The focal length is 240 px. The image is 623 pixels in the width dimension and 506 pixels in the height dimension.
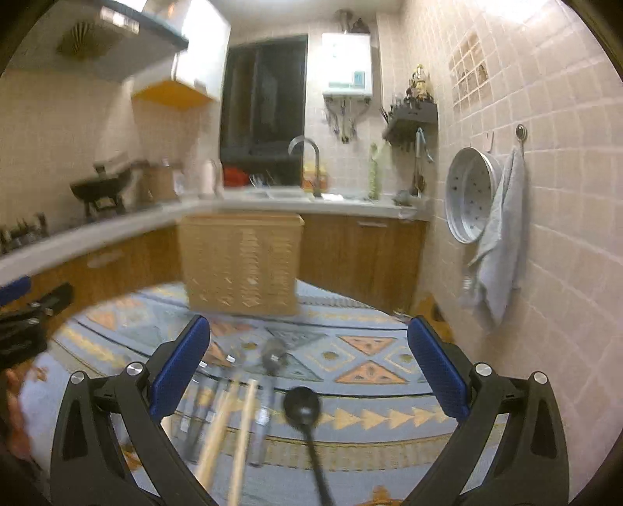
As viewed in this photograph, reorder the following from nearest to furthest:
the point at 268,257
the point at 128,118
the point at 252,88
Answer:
the point at 268,257 → the point at 128,118 → the point at 252,88

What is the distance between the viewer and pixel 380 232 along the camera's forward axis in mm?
1125

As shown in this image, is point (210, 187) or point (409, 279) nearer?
point (409, 279)

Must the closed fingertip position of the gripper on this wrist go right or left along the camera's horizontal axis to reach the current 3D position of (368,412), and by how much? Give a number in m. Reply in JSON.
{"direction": "right", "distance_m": 0.058}

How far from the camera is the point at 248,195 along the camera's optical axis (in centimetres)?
137.2

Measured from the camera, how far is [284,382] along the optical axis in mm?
238

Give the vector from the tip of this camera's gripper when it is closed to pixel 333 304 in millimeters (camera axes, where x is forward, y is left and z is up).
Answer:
(283, -38, -51)

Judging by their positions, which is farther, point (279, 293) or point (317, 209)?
point (317, 209)

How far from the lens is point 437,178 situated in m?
0.91

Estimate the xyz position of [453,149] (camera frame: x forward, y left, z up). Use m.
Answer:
(0.724, -0.535, 0.391)

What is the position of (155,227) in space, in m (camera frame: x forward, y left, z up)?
(0.722, 0.551, 0.094)

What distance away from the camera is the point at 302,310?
0.39m

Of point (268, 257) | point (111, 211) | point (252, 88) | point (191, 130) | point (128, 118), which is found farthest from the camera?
point (252, 88)

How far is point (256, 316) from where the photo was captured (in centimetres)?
36.1

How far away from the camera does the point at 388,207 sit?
107.8 centimetres

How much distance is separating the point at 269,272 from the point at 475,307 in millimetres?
454

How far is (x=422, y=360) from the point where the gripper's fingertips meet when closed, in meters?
0.06

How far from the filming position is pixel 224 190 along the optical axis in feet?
5.59

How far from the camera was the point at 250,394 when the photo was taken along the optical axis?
214mm

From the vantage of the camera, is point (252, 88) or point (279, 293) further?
point (252, 88)

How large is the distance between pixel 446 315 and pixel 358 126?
1.35 metres

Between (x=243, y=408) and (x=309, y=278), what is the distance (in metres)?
1.06

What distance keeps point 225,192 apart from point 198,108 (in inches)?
27.67

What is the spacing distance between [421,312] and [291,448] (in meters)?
0.89

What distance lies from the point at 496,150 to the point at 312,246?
92.7 centimetres

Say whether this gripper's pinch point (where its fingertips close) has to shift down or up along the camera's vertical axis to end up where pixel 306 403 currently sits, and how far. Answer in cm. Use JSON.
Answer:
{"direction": "down", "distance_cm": 10.6}

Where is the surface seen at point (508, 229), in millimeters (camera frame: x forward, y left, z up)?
(357, -395, 50)
